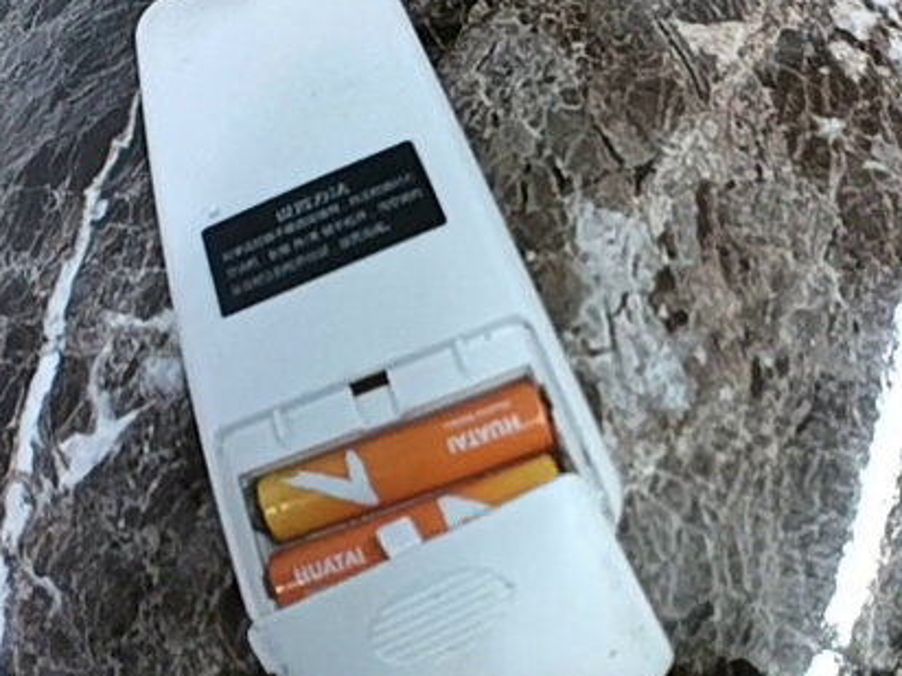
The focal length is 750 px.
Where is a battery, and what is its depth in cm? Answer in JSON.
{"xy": [498, 427], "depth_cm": 10.2}
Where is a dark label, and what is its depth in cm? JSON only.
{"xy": [362, 208], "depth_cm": 11.3}
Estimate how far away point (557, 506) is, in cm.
9.5
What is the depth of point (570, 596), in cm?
9.1
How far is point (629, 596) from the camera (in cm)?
9.2
